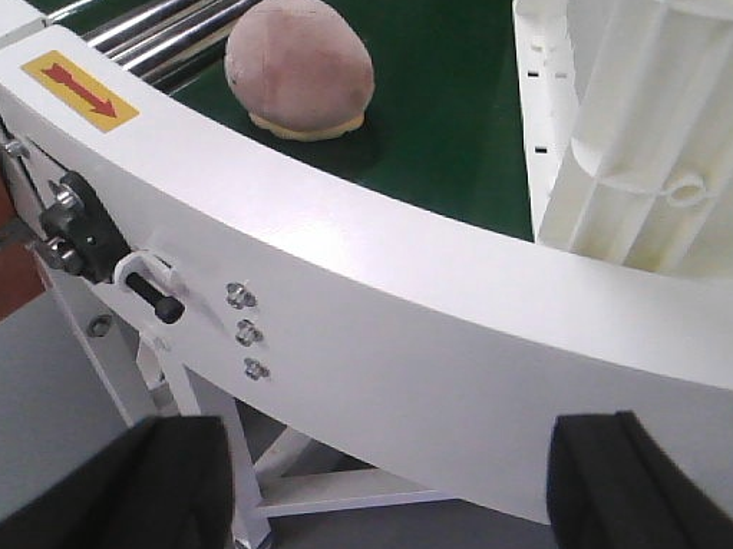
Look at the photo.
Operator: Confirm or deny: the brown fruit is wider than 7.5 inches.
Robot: No
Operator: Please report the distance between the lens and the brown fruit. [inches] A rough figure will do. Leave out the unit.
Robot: 16
